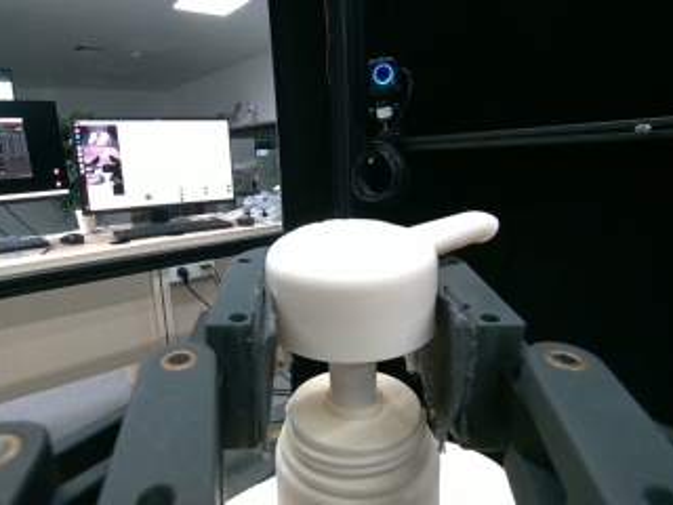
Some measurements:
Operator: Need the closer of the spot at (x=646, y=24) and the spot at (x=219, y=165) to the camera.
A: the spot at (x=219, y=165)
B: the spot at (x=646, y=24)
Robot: B
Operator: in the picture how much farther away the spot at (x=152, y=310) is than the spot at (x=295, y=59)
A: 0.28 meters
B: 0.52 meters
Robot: A
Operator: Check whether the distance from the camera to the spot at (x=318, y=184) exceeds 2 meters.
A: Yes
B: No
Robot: B
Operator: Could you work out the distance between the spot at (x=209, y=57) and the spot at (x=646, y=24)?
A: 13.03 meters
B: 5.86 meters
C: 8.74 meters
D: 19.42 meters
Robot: B
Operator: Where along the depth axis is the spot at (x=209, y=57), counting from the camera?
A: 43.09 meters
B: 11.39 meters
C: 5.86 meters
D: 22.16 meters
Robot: C
